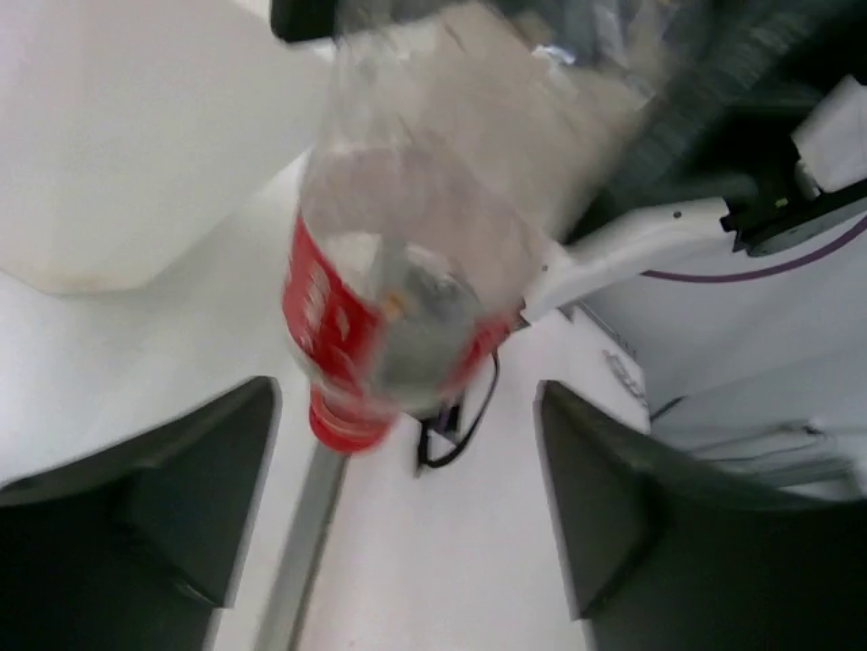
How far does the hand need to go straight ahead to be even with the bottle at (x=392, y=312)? That'd be 0.7 in.
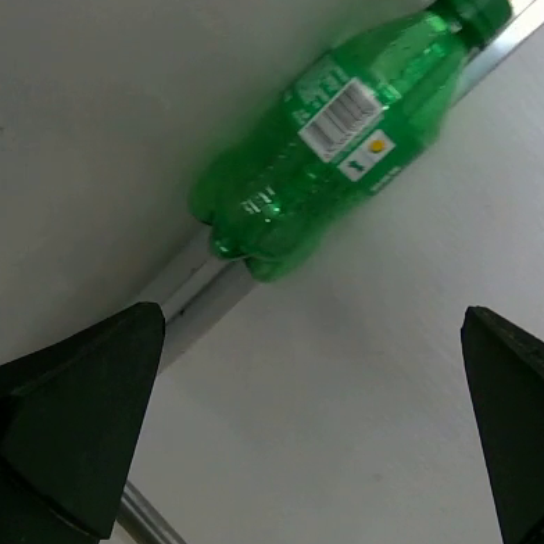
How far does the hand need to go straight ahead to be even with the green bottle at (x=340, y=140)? That'd be 3.6 in.
